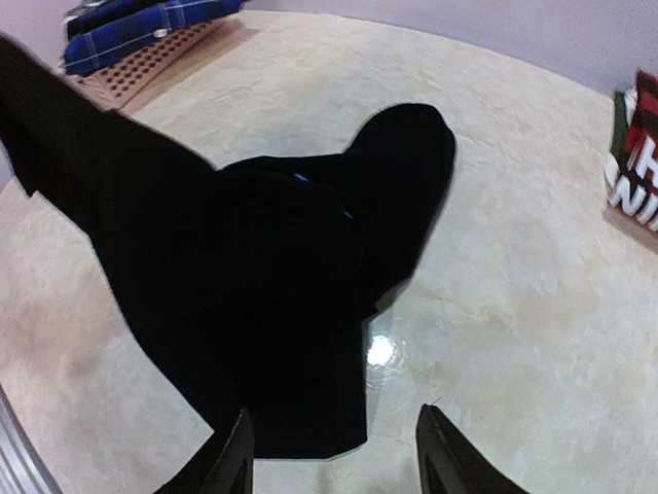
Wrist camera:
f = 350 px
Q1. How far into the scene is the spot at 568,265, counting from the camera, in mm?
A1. 247 millimeters.

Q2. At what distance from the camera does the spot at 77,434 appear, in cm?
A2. 23.4 centimeters.

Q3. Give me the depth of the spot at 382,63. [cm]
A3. 40.2 centimeters.

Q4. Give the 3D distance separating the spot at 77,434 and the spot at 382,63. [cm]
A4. 53.4 centimeters.

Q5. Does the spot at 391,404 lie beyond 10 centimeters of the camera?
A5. Yes.

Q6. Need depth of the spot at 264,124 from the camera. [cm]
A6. 37.4 centimeters.

